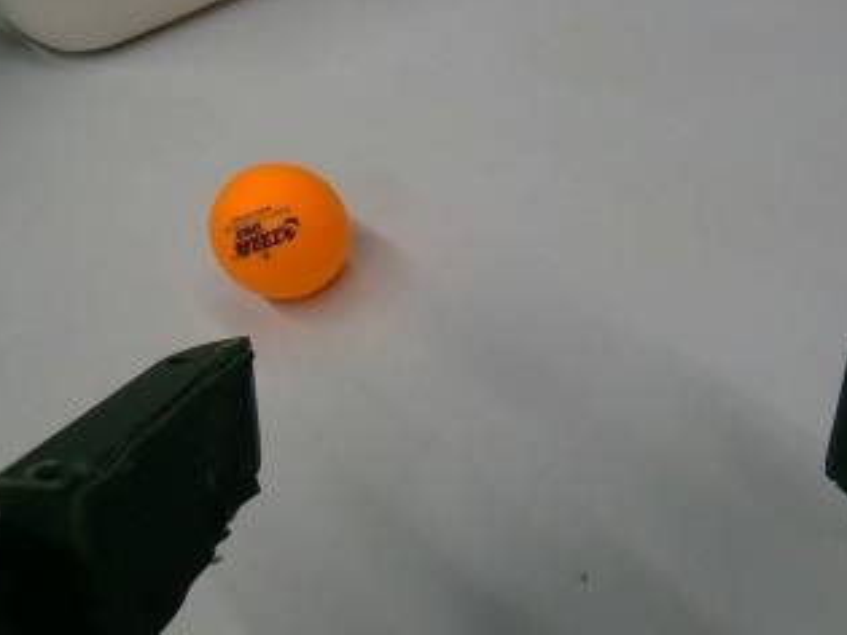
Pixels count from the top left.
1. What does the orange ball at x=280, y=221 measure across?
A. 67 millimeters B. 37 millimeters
B
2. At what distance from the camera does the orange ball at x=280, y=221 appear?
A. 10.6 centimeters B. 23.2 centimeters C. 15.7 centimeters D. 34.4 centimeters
C
